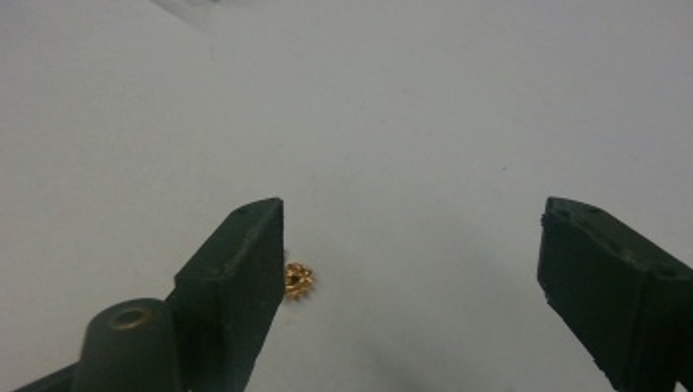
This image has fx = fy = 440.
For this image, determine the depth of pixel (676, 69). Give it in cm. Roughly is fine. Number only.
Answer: 23
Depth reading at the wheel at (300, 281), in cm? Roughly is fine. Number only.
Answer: 17
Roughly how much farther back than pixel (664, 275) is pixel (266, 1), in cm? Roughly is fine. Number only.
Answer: 21
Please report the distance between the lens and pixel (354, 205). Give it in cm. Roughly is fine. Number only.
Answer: 19
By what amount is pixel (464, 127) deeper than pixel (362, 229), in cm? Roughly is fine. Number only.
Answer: 3
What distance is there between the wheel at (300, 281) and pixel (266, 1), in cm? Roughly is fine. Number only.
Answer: 19
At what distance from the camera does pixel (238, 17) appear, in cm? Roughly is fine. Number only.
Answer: 27
